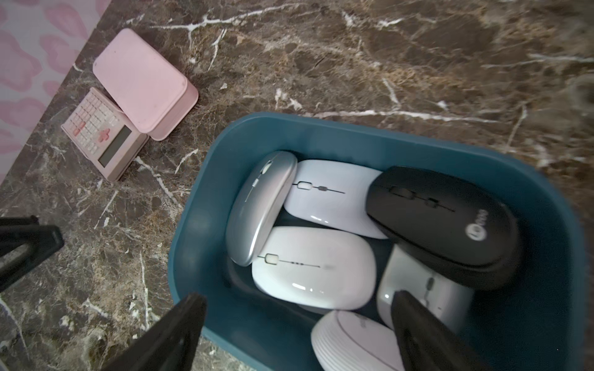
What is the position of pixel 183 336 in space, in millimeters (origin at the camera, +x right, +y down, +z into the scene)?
(-43, 55, 81)

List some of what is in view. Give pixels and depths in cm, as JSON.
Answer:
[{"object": "white mouse", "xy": [315, 266], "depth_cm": 16.7}, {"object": "silver mouse", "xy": [260, 205], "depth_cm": 19.0}, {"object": "black mouse", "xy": [443, 221], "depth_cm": 13.5}, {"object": "box", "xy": [321, 131], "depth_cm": 17.3}]

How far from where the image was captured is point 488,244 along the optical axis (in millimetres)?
124

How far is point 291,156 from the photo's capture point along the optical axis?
0.203 meters

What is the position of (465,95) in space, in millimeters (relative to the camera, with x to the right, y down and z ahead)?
(168, -84, 204)

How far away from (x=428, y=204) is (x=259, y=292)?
164mm

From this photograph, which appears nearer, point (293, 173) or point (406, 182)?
point (406, 182)

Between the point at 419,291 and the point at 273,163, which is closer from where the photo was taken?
the point at 419,291

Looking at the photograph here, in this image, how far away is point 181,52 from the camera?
0.332m

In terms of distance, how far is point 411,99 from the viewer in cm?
21.7

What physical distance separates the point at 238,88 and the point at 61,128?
0.340m

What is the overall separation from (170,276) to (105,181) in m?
0.236

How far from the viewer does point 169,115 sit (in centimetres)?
27.1

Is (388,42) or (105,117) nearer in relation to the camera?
(388,42)

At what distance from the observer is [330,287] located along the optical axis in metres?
0.161

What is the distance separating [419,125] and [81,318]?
17.17 inches

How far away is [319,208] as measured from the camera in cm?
18.8

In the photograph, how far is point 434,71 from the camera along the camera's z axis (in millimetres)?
218
